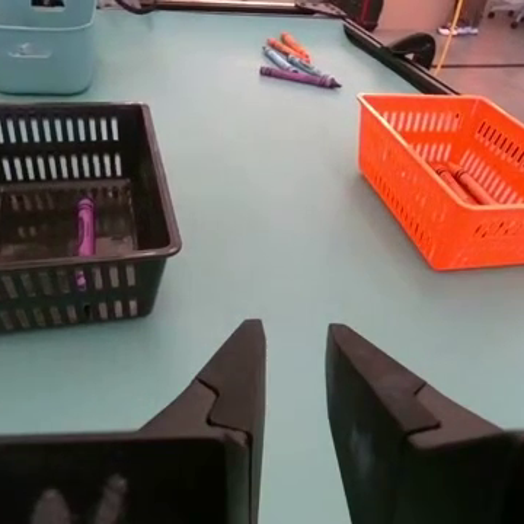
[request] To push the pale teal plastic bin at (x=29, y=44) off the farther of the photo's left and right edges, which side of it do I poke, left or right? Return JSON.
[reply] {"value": "left"}
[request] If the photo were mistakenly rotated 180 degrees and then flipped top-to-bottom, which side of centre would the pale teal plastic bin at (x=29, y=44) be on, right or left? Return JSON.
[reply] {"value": "right"}
